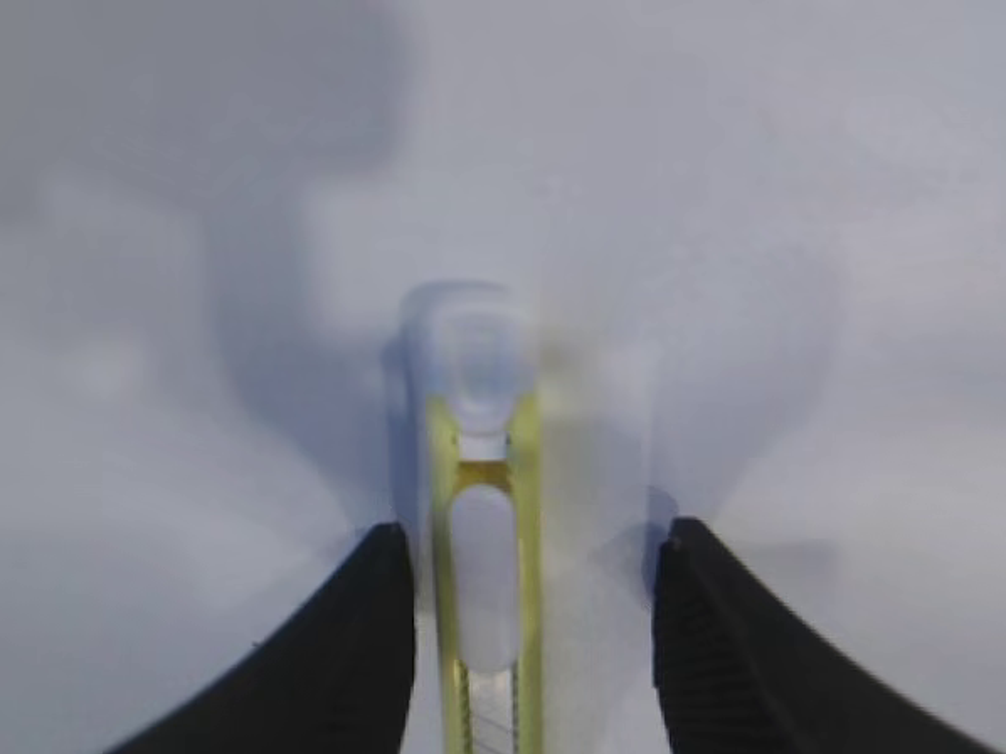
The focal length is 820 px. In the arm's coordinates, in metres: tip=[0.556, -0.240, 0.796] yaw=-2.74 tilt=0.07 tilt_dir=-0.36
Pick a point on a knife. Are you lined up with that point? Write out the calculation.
Knife: at (480, 638)
Going straight down, the gripper lands at: (528, 545)
Offset right in the image: about -0.006 m
Offset up in the image: about -0.008 m
Image right, in the arm's axes = (cos(yaw), sin(yaw)) = (cos(-2.74), sin(-2.74)) = (-0.920, -0.391)
Image up, in the arm's axes = (-sin(yaw), cos(yaw)) = (0.391, -0.920)
Move = offset right * image right + offset up * image up = -0.006 * (-0.920, -0.391) + (-0.008) * (0.391, -0.920) = (0.002, 0.010) m
New position = tip + move = (0.556, -0.240) + (0.002, 0.010) = (0.558, -0.230) m
Length of the move = sqrt(0.002^2 + 0.010^2) = 0.010 m
Lined up (within 0.02 m)? 0.010 < 0.02, so yes
